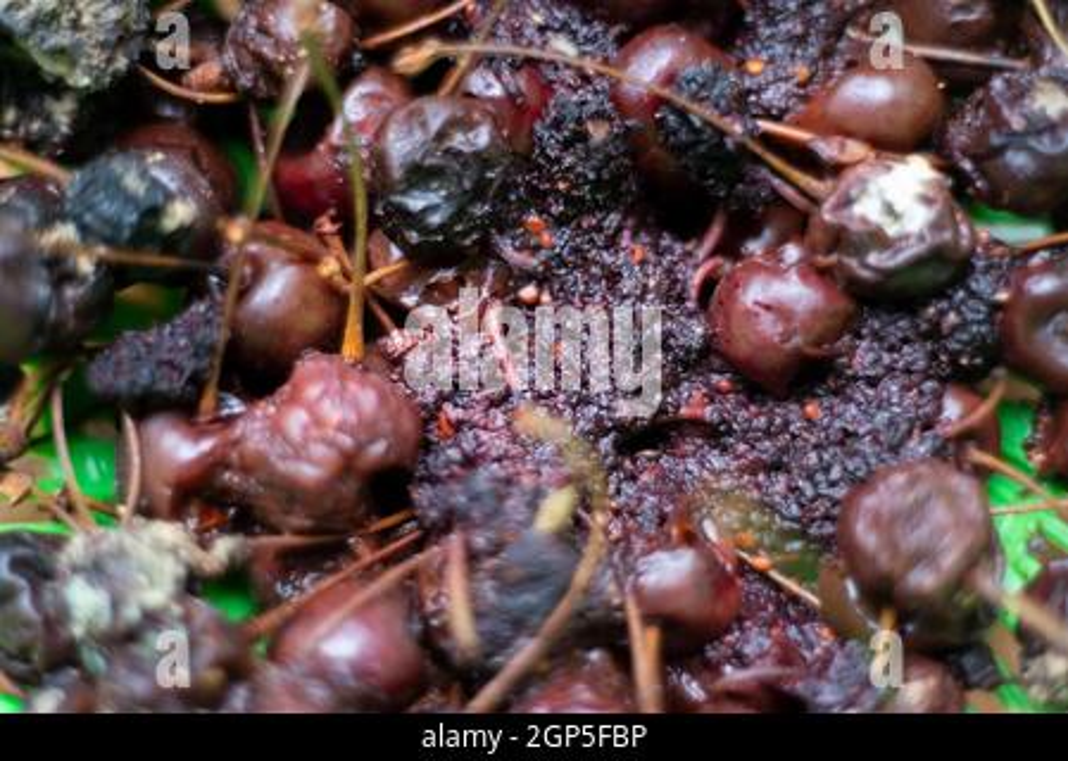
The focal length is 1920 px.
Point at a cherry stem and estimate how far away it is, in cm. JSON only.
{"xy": [588, 65], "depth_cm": 19.7}
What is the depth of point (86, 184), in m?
0.191
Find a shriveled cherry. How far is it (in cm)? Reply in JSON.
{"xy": [893, 229], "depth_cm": 19.1}
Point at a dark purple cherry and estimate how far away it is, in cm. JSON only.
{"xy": [919, 545], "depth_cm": 18.3}
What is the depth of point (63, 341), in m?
0.192
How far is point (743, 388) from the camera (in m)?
0.202
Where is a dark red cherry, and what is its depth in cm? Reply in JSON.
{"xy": [317, 448], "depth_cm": 18.5}
